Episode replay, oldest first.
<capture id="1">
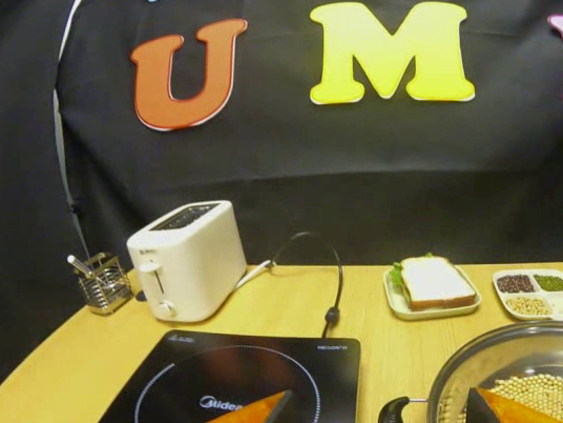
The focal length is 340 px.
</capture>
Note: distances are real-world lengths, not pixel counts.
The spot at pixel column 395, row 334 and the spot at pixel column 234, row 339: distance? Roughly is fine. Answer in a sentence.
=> I'd say 22 cm.
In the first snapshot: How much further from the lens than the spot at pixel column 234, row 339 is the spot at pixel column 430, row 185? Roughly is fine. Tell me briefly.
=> About 25 cm further away.
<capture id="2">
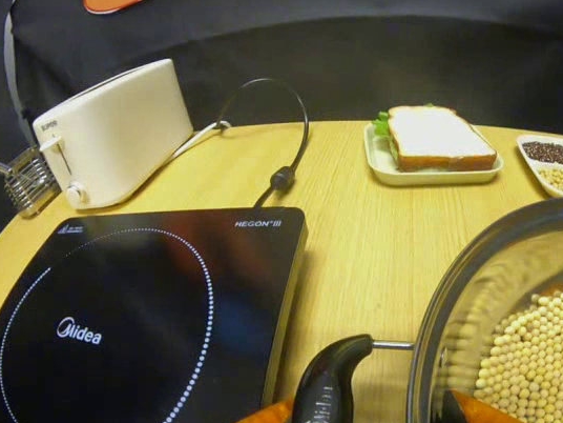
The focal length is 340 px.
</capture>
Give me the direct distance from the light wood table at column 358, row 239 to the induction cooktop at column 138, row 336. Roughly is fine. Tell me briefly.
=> Roughly 18 cm.
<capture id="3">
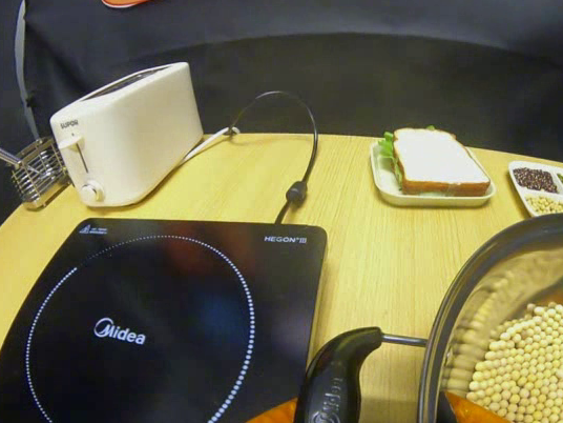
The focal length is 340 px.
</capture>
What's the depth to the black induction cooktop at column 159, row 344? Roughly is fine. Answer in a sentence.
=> It's roughly 18 cm from the lens.
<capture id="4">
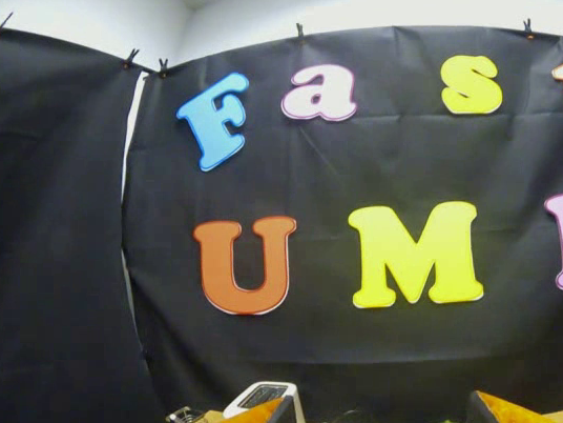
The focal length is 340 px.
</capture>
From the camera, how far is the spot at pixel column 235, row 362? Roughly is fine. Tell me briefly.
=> Roughly 86 cm from the viewpoint.
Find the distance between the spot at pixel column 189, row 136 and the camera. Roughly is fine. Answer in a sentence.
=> That's 105 cm.
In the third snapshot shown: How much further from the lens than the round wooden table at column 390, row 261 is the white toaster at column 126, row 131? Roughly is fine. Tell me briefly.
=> Roughly 8 cm farther from the camera.
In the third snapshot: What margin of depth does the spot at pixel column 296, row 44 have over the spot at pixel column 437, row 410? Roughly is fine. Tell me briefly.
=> 41 cm.
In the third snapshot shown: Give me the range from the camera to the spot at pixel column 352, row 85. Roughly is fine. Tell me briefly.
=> Roughly 53 cm.
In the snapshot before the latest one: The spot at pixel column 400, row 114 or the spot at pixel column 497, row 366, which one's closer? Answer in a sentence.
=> The nearer one is the spot at pixel column 497, row 366.
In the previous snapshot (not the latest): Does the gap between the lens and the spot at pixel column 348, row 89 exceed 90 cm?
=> nope
